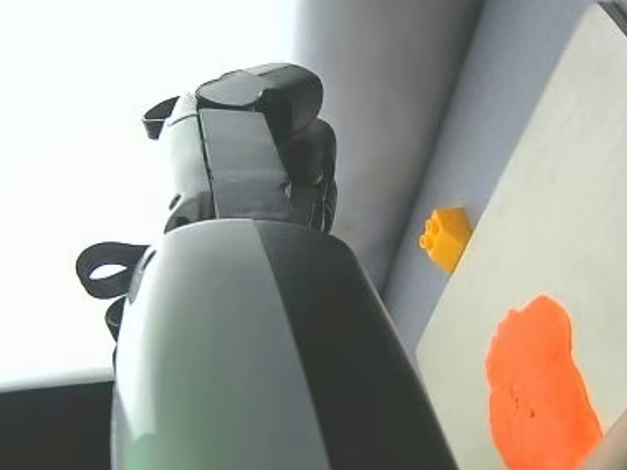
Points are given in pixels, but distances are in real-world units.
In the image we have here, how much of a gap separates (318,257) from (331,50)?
26.3cm

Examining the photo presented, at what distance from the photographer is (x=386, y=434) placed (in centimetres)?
5.8

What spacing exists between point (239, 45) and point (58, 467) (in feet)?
1.568

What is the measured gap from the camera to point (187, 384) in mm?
62

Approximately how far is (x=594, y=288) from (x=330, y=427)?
19.3 centimetres

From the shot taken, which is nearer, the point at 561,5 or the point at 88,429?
the point at 561,5

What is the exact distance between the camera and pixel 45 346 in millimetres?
503

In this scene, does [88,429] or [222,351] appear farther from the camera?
[88,429]

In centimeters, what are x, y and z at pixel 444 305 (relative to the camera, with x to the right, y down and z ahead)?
(9.1, 4.9, 35.6)

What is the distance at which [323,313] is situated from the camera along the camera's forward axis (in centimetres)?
6.9

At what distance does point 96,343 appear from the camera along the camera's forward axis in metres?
0.509

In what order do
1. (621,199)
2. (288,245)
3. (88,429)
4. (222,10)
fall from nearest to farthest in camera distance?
(288,245) → (621,199) → (222,10) → (88,429)

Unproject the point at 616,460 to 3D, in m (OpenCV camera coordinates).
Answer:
(0.104, 0.077, 0.163)

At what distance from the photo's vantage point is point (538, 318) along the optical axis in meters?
0.250

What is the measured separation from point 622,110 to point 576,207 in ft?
0.147

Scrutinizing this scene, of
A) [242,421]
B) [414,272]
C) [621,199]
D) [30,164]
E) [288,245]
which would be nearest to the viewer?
[242,421]

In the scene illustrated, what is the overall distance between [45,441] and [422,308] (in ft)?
1.410

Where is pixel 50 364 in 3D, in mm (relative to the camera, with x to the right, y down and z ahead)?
(-265, 131, 527)

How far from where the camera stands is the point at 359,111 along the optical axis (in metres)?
0.348

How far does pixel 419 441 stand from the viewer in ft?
0.195

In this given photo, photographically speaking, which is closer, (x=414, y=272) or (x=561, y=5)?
(x=561, y=5)

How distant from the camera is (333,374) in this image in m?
0.062

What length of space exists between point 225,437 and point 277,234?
0.033 m
